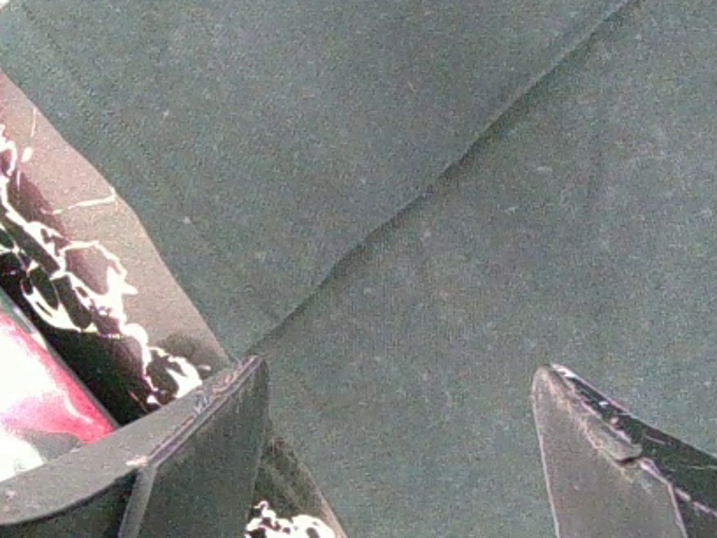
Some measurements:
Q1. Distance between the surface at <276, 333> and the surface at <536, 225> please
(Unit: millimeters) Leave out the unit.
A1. 104

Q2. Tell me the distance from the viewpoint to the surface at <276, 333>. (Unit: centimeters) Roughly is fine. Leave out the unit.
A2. 25

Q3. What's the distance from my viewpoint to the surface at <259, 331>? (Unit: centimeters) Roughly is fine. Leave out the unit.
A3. 25

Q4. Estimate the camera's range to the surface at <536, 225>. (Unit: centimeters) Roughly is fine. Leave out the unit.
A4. 20

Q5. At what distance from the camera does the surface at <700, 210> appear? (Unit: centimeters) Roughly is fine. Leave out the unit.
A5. 18

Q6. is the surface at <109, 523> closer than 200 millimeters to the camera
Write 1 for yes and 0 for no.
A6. 1

